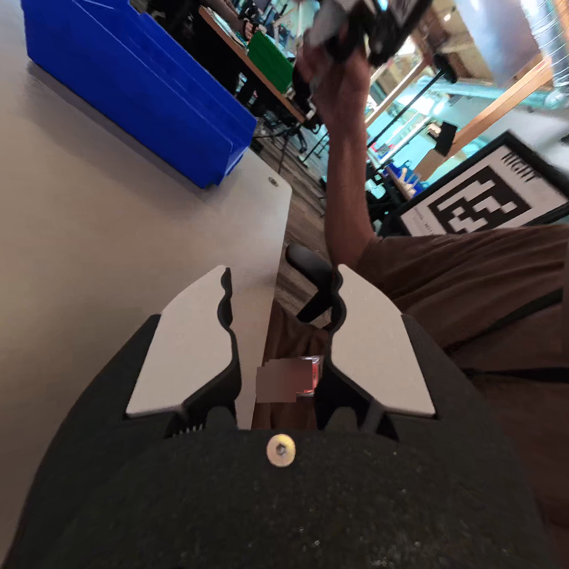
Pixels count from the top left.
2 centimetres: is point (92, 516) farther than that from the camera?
yes
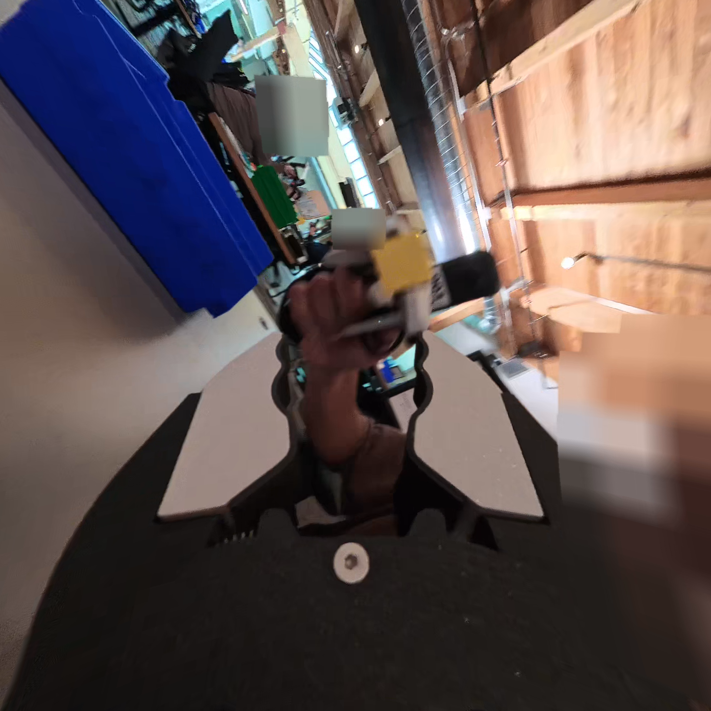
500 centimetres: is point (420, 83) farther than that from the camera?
no
